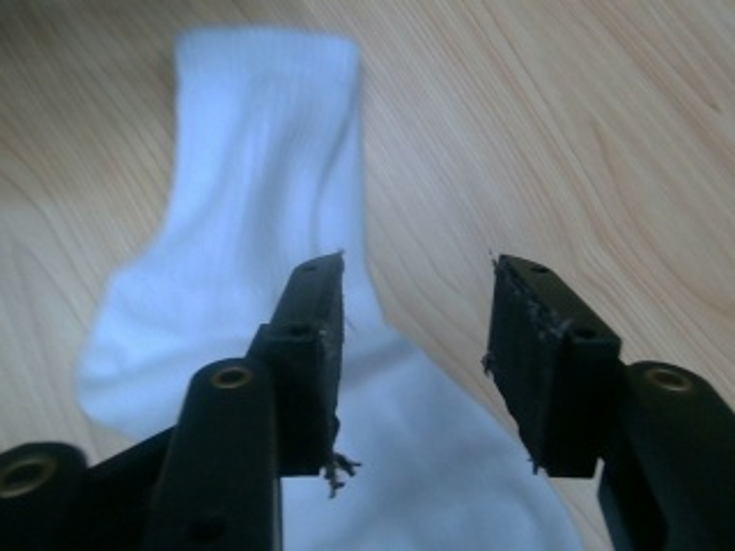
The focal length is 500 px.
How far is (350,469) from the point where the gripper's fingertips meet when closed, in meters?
0.081

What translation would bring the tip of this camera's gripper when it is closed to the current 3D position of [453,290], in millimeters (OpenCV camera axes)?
(24, -3, 81)

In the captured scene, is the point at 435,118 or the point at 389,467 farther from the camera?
the point at 435,118

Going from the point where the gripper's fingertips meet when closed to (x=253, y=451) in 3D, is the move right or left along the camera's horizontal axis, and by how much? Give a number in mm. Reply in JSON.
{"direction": "left", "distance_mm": 22}

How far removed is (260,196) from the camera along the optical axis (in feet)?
0.629

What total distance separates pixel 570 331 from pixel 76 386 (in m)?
0.164

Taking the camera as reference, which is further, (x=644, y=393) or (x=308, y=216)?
(x=308, y=216)

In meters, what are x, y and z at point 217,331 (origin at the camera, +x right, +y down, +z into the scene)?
(-0.053, 0.020, 0.177)

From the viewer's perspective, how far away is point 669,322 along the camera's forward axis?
0.653ft

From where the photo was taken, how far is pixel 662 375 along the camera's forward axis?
0.071 meters

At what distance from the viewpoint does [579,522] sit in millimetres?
177

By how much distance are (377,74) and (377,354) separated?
11.9 cm

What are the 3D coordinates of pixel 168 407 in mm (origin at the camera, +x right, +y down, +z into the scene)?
(-68, 45, 169)

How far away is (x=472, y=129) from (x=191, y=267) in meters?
0.127

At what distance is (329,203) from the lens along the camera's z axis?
0.194 meters

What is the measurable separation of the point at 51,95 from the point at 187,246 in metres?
0.083

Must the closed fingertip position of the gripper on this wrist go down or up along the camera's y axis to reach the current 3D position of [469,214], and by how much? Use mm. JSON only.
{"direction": "up", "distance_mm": 33}

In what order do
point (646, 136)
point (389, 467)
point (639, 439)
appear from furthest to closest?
point (646, 136), point (389, 467), point (639, 439)

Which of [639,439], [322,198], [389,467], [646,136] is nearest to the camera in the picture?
[639,439]

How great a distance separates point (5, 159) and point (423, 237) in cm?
16.1

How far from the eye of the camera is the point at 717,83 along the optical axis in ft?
0.757

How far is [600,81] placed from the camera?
0.736 feet

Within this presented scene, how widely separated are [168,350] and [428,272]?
0.325 ft

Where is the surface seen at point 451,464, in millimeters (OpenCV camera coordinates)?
(30, 67, 176)

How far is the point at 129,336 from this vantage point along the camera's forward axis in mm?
174

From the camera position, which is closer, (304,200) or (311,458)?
(311,458)

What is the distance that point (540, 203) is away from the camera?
206 millimetres
